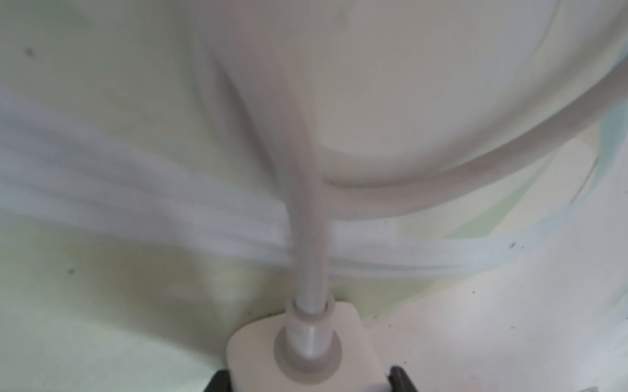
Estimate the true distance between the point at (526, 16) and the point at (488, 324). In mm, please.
135 mm

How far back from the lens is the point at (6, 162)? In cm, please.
5.0 cm

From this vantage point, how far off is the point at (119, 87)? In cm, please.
5.1 cm

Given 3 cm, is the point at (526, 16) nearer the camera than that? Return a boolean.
false

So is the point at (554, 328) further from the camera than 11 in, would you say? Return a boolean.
false

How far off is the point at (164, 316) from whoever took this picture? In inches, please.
3.1 in

